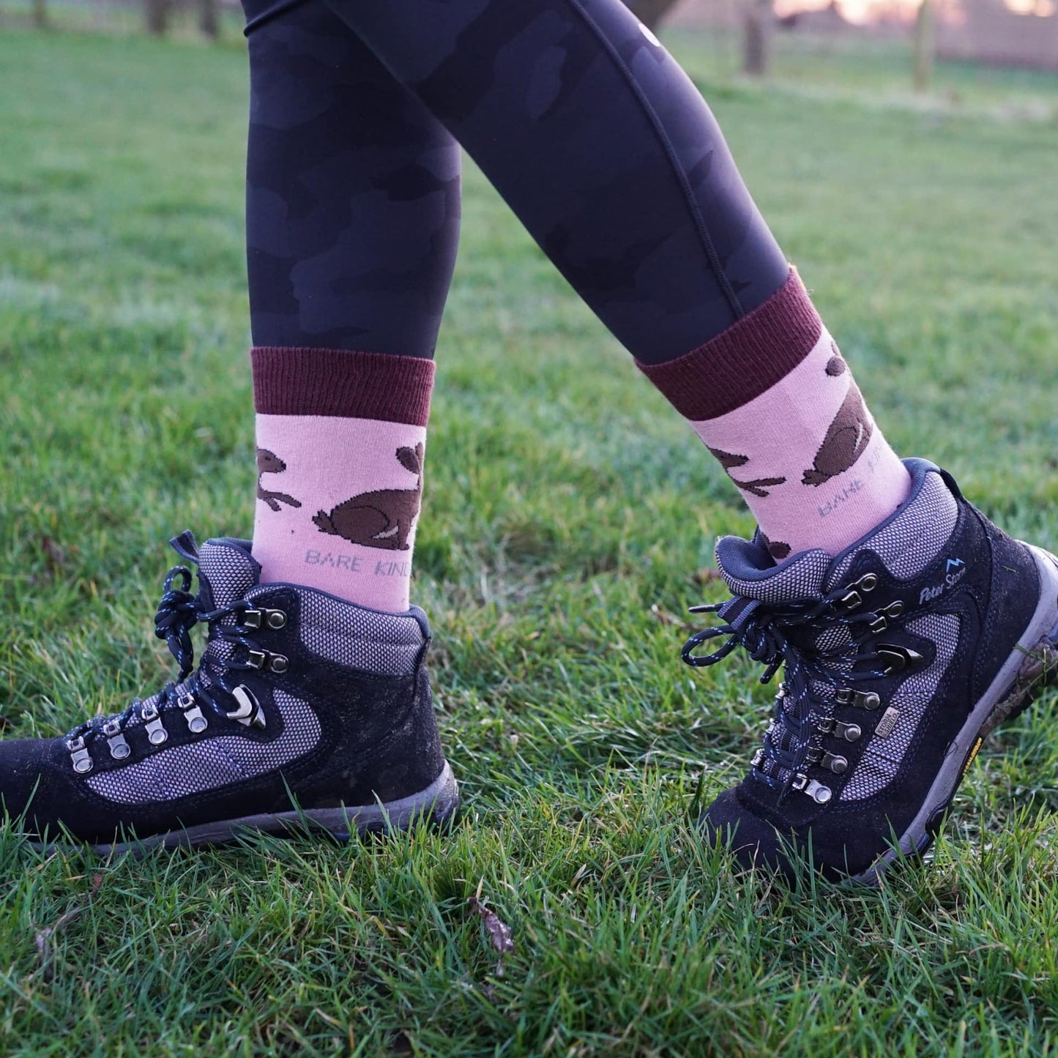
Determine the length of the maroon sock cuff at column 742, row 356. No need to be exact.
96 mm

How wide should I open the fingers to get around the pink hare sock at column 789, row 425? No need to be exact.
89 mm

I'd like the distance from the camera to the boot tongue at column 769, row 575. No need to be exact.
925 mm

